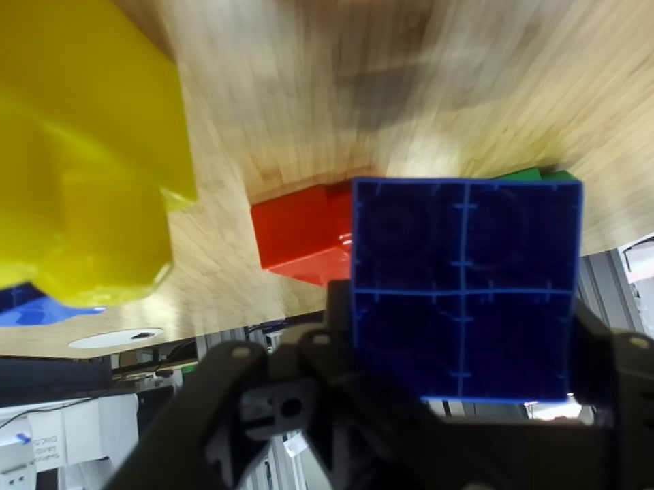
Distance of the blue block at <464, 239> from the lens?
132 millimetres
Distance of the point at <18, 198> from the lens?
74 millimetres
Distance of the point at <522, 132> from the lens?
209 millimetres
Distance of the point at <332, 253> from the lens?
227 millimetres
